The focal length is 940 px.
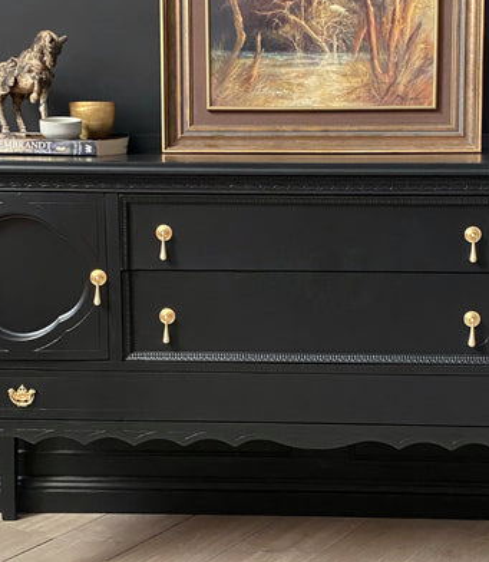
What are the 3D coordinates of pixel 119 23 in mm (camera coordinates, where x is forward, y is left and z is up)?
(2436, 322, 669)

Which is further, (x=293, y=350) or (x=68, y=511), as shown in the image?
(x=68, y=511)

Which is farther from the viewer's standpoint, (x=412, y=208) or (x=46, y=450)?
(x=46, y=450)

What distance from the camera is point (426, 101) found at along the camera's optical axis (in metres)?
2.31

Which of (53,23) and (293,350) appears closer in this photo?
(293,350)

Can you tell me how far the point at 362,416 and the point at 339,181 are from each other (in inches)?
20.1

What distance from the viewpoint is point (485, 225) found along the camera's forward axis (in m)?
1.92

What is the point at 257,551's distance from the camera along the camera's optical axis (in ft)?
7.77

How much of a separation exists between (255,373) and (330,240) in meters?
0.33

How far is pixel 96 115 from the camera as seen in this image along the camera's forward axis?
235 cm

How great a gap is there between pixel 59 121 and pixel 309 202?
66 cm

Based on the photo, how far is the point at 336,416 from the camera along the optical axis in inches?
79.9

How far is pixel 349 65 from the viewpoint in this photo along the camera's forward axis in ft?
7.64

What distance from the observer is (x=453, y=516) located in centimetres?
251

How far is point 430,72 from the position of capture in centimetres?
230

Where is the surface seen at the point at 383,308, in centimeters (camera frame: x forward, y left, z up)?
(198, -30, -6)

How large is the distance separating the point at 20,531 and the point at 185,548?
0.46 m

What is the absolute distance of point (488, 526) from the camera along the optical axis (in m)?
2.46

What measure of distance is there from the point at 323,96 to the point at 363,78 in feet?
0.36

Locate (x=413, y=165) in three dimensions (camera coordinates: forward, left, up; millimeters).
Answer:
(1905, -349, 238)

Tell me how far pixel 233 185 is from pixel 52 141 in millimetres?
466
